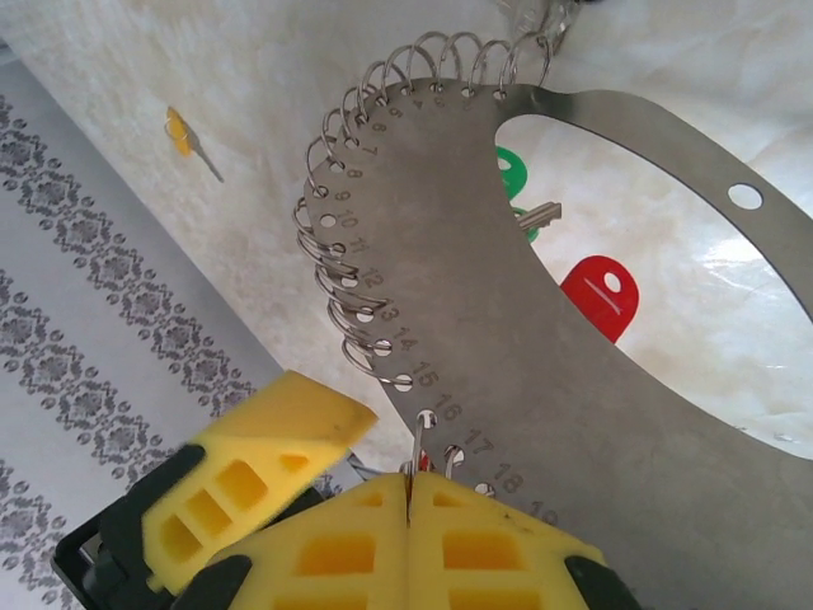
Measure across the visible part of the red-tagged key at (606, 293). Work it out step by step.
Actual size: about 3.4 cm
Endpoints: (577, 264), (631, 318)
Size in pixels = sqrt((631 - 577)^2 + (318 - 264)^2) = 76 px
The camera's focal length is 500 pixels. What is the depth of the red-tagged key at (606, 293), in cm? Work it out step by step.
Depth = focal length * actual size / size in pixels = 500 * 3.4 / 76 = 22.4 cm
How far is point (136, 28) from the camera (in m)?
0.35
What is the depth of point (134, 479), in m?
0.64
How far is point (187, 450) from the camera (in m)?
0.12
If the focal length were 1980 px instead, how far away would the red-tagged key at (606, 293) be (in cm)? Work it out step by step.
Depth = focal length * actual size / size in pixels = 1980 * 3.4 / 76 = 88.6 cm
